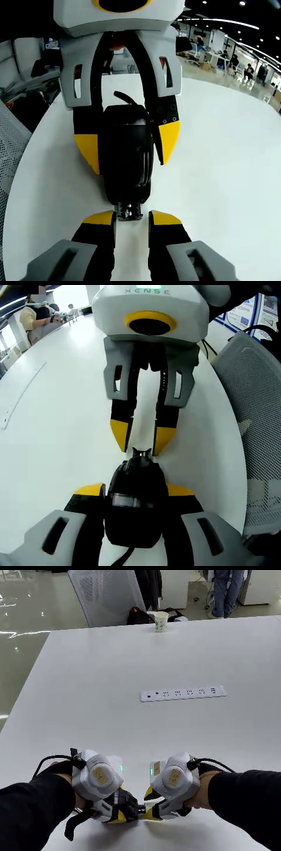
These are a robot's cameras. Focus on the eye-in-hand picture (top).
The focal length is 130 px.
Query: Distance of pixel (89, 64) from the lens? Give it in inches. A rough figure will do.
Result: 3 in.
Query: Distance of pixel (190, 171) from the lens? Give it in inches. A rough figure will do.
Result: 7 in.
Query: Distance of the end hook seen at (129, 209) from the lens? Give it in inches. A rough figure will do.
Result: 5 in.
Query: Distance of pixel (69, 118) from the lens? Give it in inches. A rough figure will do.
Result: 10 in.
